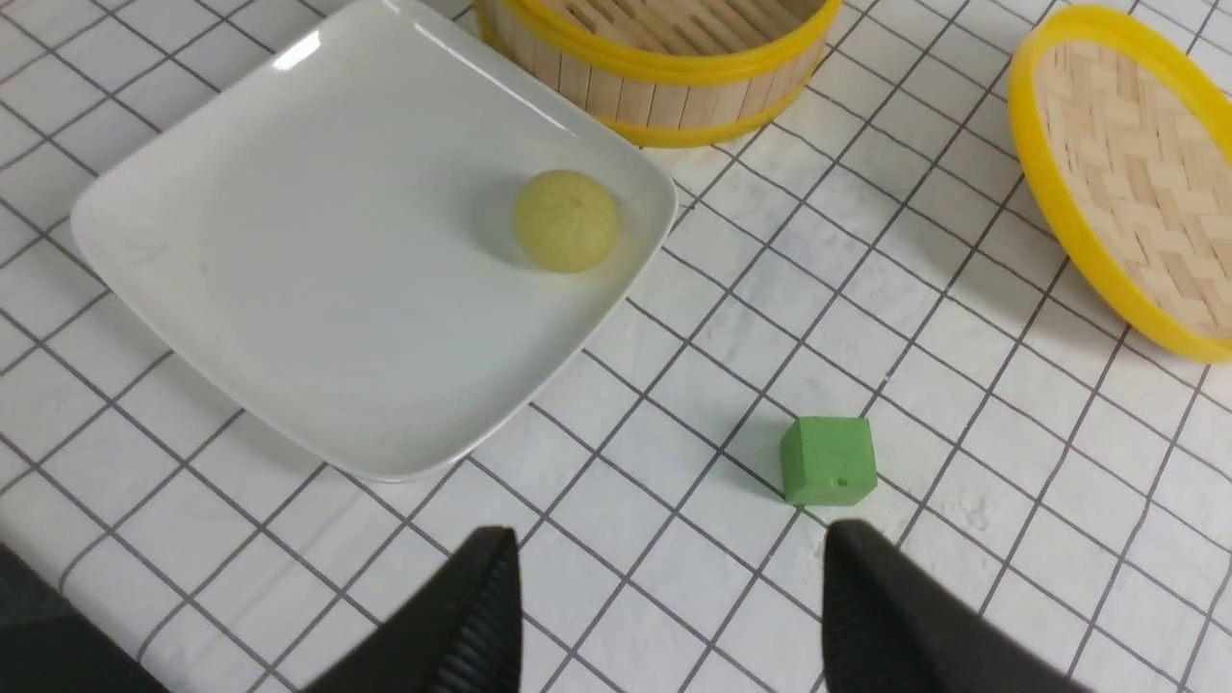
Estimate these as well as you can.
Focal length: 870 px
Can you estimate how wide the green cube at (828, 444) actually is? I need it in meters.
0.043 meters

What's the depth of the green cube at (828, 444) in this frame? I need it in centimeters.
40.4 centimeters

